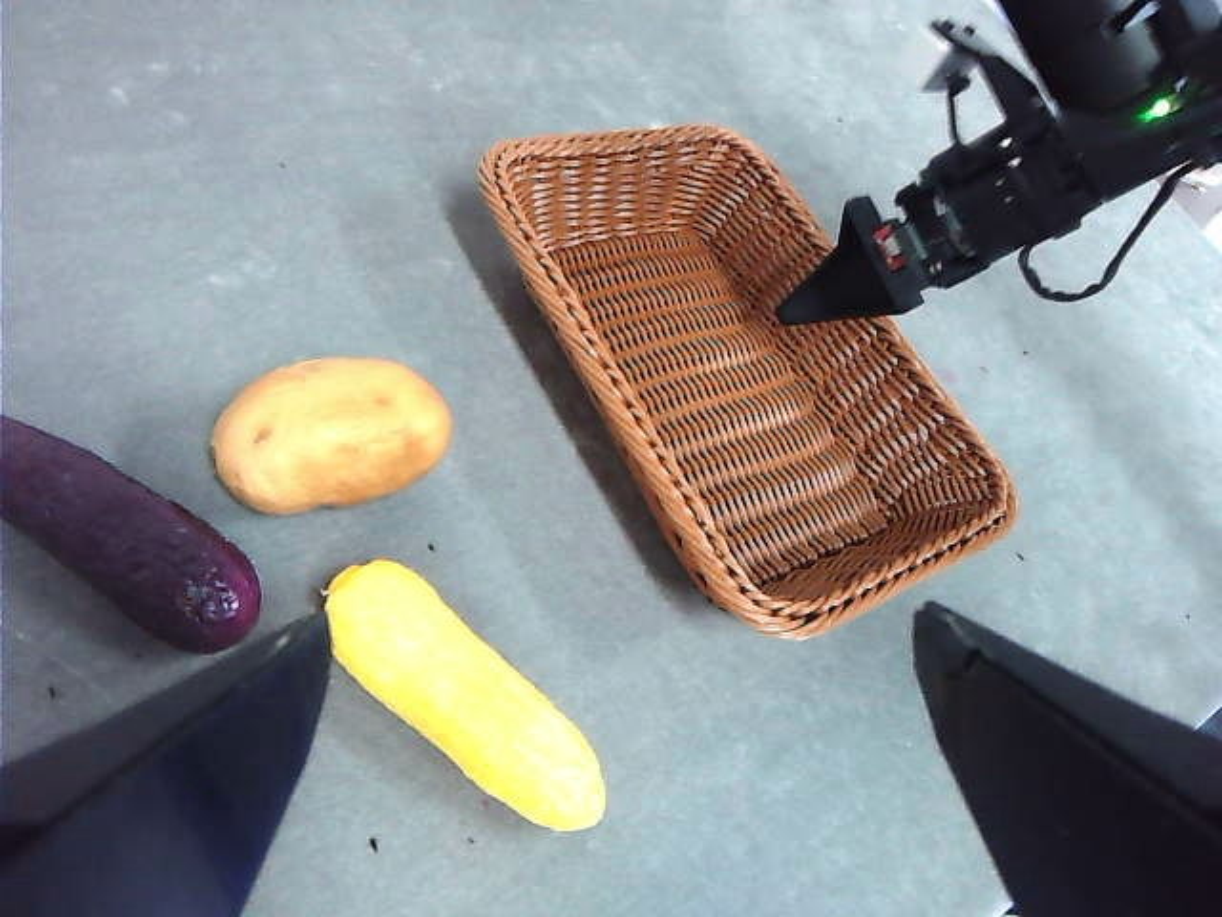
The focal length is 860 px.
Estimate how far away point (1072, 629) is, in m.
0.503
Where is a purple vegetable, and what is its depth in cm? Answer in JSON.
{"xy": [126, 541], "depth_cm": 30.9}
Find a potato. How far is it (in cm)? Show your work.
Location: (333, 436)
Edge pixels: (213, 449), (451, 414)
Size in the image = sqrt((451 - 213)^2 + (449 - 414)^2) = 241 px
Physical size ≈ 9.5 cm
Depth = focal length * physical size / size in the image = 860 * 9.5 / 241 = 33.9 cm
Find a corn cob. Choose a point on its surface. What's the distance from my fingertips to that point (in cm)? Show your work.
Where the fingertips would meet: pixel (625, 635), depth ≈ 13.3 cm
Corn cob: pixel (463, 692), depth ≈ 32.2 cm
Ahead = object depth - fingertip depth = 32.2 - 13.3 = 18.9 cm
Right of the fingertips ≈ -6.0 cm
Down from the fingertips ≈ 5.9 cm
Straight-line distance = sqrt(ahead^2 + right^2 + down^2) = sqrt(18.9^2 + (-6.0)^2 + 5.9^2) = 20.7 cm
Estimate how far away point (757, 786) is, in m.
0.384
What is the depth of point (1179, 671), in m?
0.516
